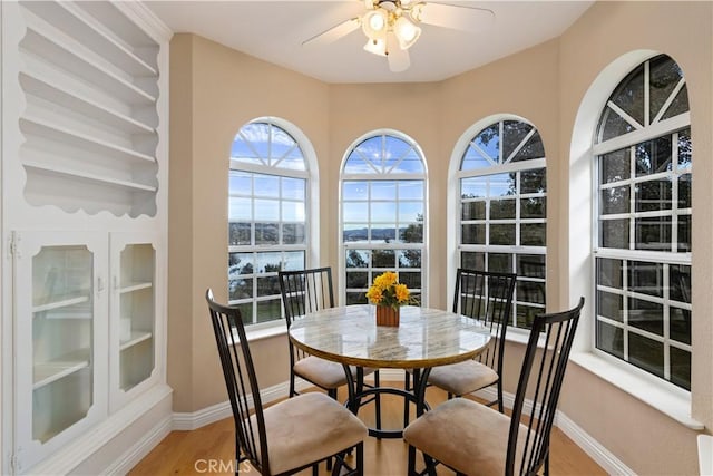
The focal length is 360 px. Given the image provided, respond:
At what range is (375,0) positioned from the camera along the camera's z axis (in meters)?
1.74

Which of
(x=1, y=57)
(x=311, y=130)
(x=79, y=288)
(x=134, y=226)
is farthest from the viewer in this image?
(x=311, y=130)

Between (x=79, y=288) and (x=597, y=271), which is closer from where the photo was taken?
(x=79, y=288)

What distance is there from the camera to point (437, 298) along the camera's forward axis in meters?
3.18

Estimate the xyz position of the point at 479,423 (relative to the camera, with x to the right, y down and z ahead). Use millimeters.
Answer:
(520, 781, 1516)

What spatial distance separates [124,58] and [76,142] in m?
0.65

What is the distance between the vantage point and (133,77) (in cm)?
237

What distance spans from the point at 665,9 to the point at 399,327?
1985mm

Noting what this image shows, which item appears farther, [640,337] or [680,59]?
[640,337]

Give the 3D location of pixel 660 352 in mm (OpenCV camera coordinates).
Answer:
(1610, 609, 1903)

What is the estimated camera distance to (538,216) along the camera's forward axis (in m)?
2.73

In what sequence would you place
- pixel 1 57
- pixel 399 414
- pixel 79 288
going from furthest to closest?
pixel 399 414
pixel 79 288
pixel 1 57

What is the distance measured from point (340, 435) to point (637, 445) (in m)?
1.53

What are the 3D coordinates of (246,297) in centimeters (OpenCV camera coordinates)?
(-89, 48, 290)

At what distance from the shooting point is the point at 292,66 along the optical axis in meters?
2.92

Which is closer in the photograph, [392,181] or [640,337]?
[640,337]

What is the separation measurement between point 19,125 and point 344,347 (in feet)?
5.73

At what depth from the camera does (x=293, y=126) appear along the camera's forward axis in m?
3.07

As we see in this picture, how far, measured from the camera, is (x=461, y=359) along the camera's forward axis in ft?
5.03

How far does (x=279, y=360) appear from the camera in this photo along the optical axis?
114 inches

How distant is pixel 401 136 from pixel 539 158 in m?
1.18

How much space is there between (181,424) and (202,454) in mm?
378

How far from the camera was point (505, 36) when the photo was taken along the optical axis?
246cm
